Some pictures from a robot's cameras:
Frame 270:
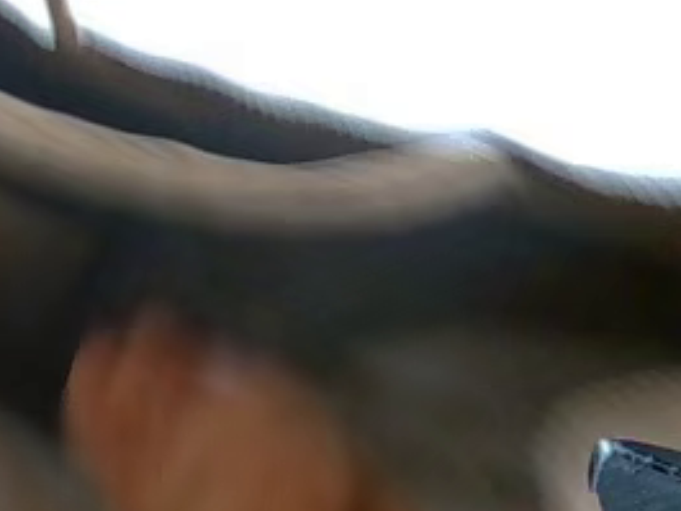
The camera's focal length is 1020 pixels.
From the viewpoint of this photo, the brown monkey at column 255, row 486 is 0.20 m away.
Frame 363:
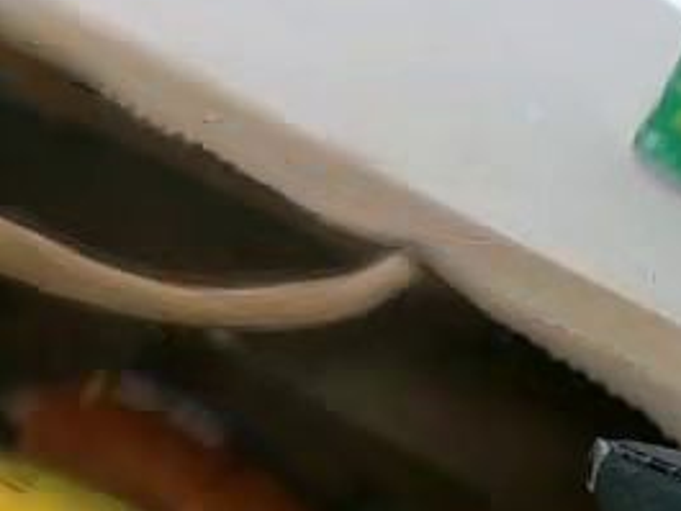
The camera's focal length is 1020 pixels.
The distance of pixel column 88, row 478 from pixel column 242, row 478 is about 0.03 m.
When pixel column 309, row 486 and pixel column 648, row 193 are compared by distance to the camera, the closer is pixel column 309, row 486.
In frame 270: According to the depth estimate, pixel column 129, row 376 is 0.20 m from the camera.
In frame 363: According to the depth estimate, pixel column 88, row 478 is 0.20 m from the camera.
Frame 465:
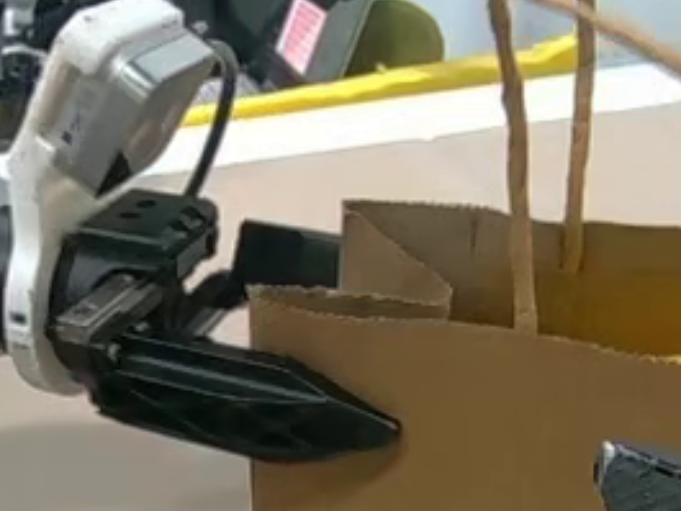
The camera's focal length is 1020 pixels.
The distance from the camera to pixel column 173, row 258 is 0.29 m.
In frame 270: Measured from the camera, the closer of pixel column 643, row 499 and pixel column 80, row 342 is pixel column 643, row 499.
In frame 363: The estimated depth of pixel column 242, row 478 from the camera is 0.22 m.
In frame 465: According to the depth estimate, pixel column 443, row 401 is 0.24 m from the camera.
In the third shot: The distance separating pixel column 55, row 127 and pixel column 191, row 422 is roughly 0.08 m.
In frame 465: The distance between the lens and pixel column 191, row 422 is 0.26 m.
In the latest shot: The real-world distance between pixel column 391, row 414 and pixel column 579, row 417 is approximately 0.04 m.
